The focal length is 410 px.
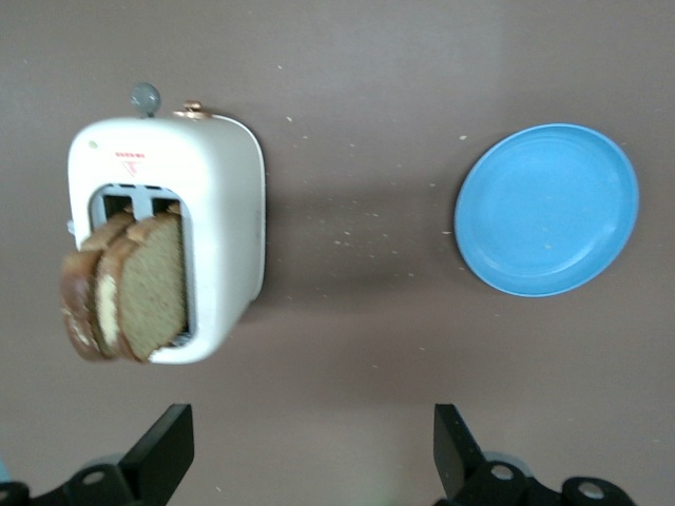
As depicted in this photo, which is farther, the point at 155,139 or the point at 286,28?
the point at 286,28

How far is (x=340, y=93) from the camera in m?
0.45

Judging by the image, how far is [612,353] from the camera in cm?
53.6

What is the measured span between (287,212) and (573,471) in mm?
565

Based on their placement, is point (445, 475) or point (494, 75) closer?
point (445, 475)

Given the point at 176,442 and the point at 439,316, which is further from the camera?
the point at 439,316

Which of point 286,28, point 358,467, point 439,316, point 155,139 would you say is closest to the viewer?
point 155,139

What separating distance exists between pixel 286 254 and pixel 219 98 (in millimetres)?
197

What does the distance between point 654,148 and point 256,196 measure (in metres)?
0.45

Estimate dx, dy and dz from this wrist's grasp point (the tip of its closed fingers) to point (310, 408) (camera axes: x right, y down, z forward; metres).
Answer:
(-0.034, 0.157, 0.426)

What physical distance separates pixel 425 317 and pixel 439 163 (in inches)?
7.76

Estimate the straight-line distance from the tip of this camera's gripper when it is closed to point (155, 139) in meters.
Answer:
0.26

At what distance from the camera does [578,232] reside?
478 millimetres

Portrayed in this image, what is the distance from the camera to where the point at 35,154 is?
0.49 meters

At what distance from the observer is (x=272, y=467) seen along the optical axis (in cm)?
63.2

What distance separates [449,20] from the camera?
0.42 metres

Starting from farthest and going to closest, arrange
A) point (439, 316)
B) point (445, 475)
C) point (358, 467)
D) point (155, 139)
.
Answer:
1. point (358, 467)
2. point (439, 316)
3. point (155, 139)
4. point (445, 475)

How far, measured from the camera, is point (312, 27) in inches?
16.98

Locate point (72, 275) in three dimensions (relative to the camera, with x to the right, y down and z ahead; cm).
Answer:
(-19.1, 1.3, 28.8)

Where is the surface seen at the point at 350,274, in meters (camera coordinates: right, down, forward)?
(0.012, 0.022, 0.519)

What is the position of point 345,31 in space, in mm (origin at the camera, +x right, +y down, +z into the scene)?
(5, -240, 431)

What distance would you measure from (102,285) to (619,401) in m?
0.64

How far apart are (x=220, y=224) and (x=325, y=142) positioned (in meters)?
0.18

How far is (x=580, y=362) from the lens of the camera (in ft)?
1.78

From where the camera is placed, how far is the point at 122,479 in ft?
0.34

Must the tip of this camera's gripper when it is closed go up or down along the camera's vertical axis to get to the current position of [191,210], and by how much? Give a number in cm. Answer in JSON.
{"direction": "up", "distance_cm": 10.1}

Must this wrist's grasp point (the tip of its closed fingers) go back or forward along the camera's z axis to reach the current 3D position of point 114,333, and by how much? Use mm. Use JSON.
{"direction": "forward", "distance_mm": 131}
